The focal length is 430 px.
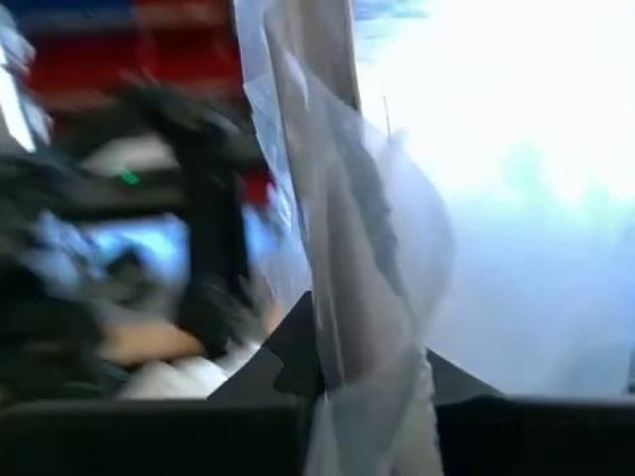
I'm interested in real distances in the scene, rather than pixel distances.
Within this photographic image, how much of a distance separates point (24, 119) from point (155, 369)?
2634 millimetres

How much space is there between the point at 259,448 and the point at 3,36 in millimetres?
3027

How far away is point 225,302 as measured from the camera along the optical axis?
22.99 inches

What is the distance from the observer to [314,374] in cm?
6.5

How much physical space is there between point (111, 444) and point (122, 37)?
8.657 ft

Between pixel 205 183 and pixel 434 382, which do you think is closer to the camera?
pixel 434 382

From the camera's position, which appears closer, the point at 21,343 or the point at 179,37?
the point at 21,343

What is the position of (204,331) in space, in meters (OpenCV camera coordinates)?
(-0.157, 0.129, 0.583)

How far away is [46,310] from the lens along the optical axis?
26.5 centimetres

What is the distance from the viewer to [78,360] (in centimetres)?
25.7

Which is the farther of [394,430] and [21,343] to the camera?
[21,343]

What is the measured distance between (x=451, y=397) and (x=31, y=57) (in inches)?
115.20

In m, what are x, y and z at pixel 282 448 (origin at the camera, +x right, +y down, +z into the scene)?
(-0.003, 0.017, 0.034)

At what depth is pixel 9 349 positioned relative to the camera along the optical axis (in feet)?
0.819

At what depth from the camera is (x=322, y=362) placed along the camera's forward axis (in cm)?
7.0

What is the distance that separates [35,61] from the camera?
2.277 meters

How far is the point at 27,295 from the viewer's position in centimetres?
26.7
